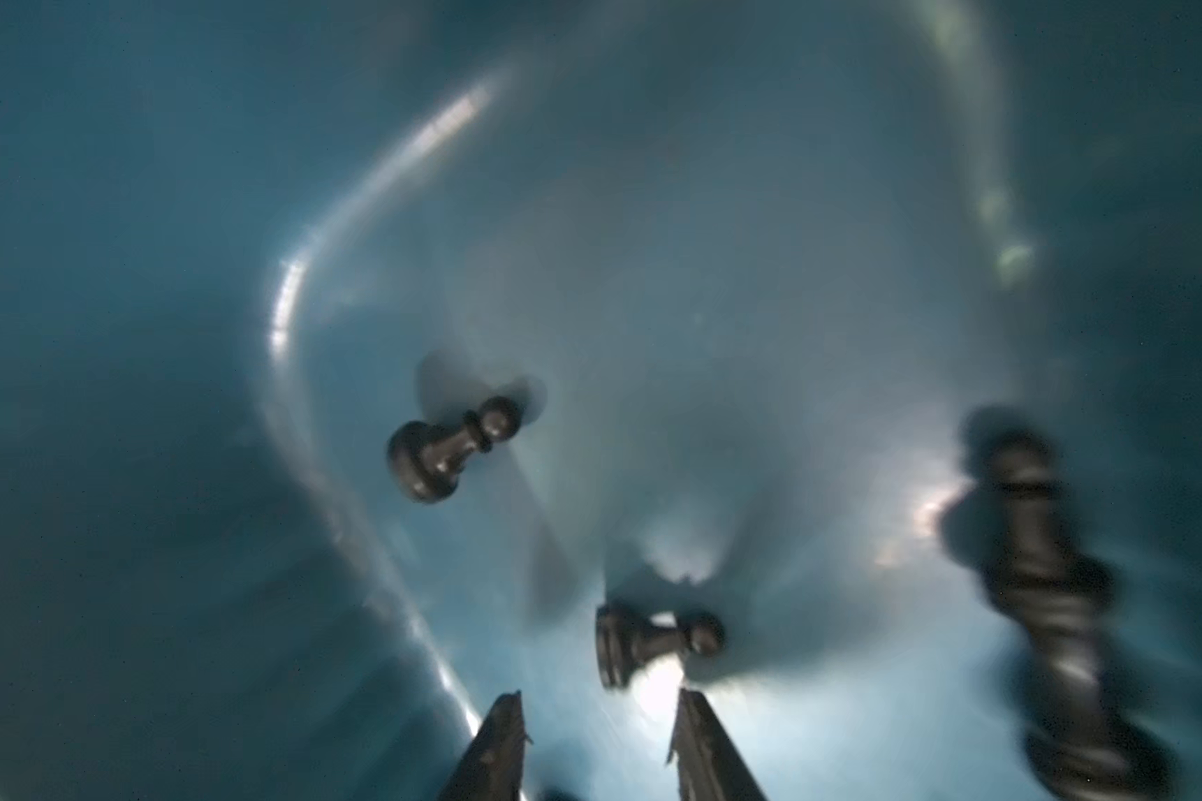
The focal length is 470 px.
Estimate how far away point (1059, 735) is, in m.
0.074
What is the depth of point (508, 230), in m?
0.082
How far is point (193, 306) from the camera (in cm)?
8.5
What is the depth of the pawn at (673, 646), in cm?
9.3
